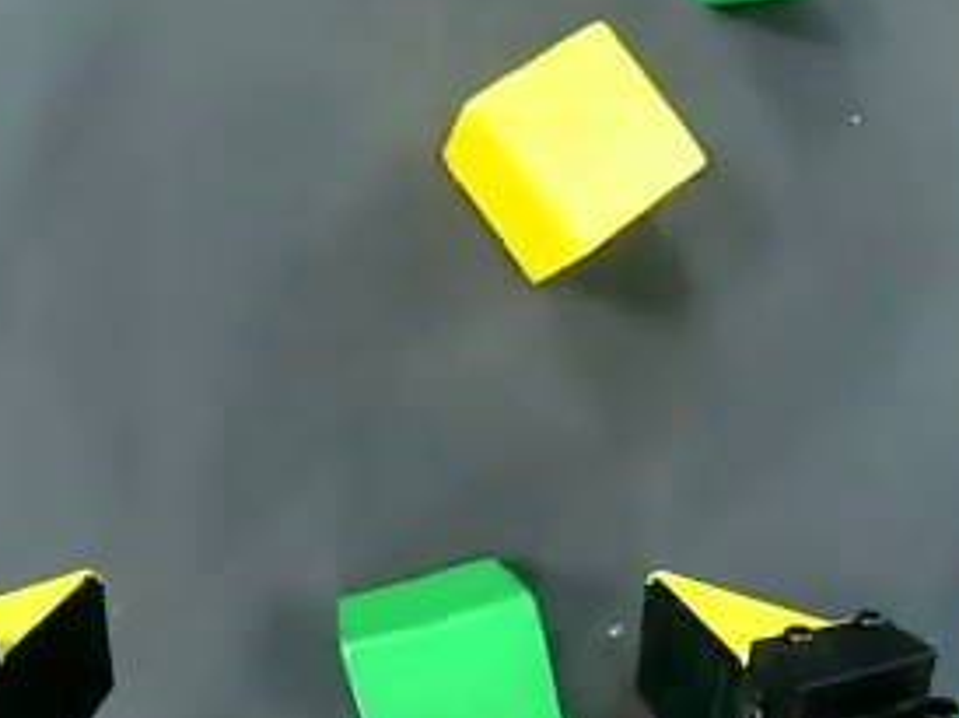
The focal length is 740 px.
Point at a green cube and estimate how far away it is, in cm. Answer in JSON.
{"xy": [442, 649], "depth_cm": 10.0}
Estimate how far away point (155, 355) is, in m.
0.130
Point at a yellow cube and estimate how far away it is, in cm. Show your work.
Position in the image: (568, 148)
Opposite edges: (512, 72), (623, 226)
Apparent span = sqrt((623 - 512)^2 + (226 - 72)^2) = 190 px
Real span ≈ 2.9 cm
Depth = focal length * real span / apparent span = 740 * 2.9 / 190 = 11.3 cm
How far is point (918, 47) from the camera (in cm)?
14.9
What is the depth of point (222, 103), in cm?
13.6
